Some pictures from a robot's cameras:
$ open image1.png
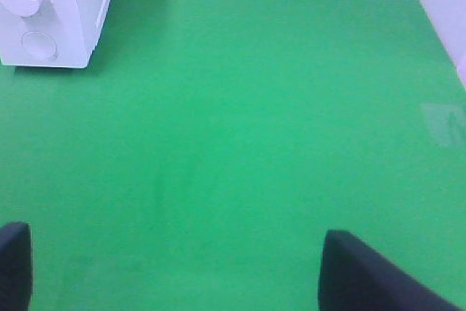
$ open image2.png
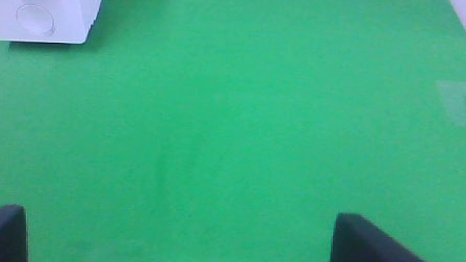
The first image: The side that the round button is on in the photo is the left.
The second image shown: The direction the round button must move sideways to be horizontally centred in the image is right.
